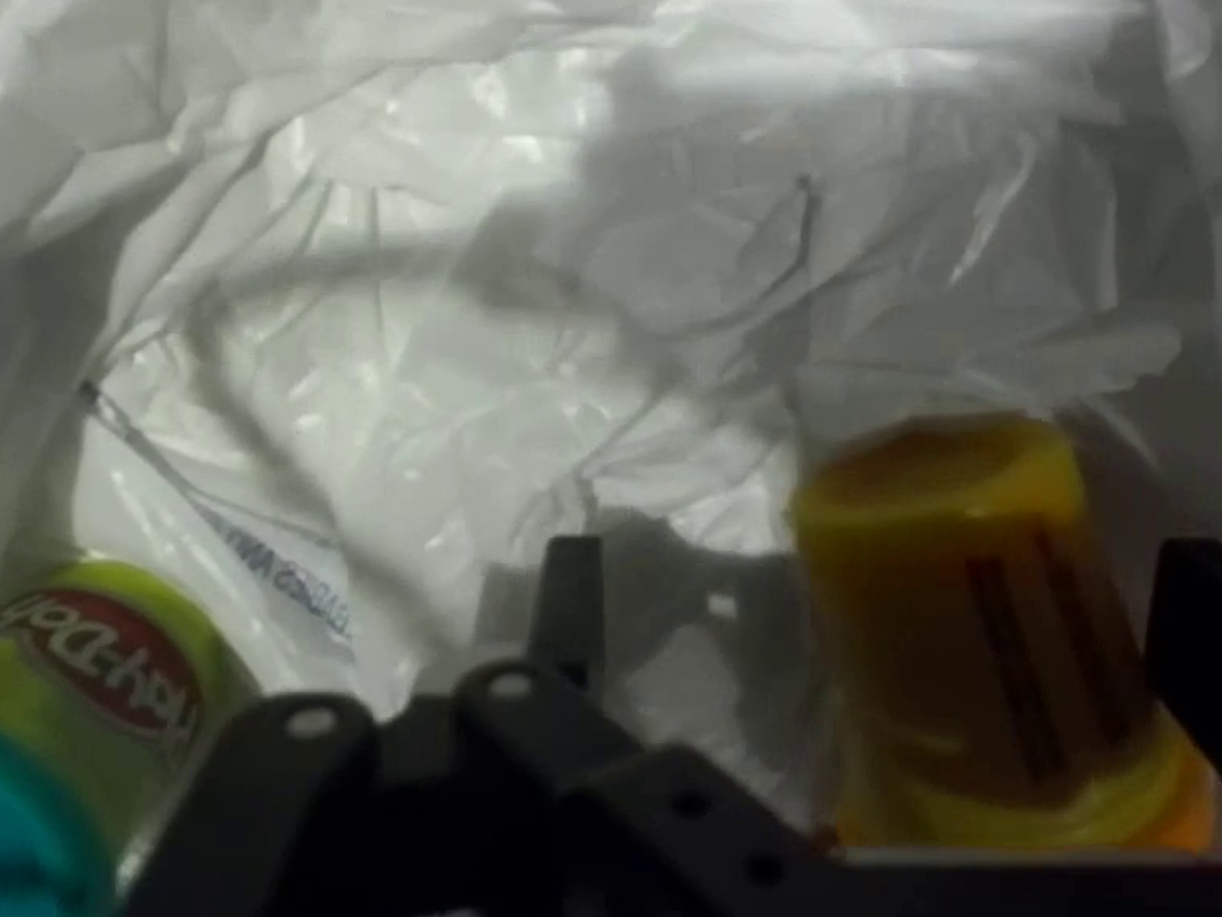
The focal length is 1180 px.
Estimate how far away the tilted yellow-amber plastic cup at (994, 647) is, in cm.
14.2
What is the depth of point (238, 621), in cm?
19.2
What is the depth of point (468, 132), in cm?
16.0
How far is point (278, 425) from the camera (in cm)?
17.9
